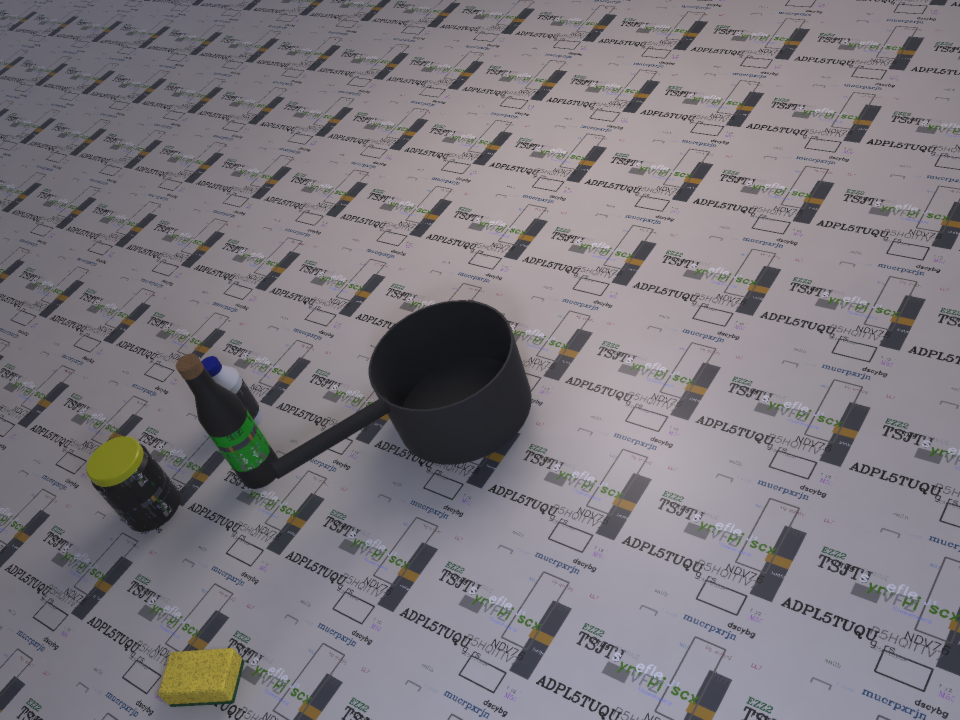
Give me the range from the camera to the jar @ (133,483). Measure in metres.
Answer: I'd say 1.40 m.
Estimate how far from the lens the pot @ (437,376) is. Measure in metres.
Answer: Approximately 1.52 m.
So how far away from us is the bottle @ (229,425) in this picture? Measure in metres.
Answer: I'd estimate 1.38 m.
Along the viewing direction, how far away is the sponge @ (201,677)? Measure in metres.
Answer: That's 1.24 m.
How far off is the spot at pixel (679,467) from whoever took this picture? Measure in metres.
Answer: Maybe 1.30 m.
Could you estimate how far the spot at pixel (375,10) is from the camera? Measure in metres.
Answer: Depth: 2.40 m.
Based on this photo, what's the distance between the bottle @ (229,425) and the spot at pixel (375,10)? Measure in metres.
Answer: They're about 1.35 m apart.
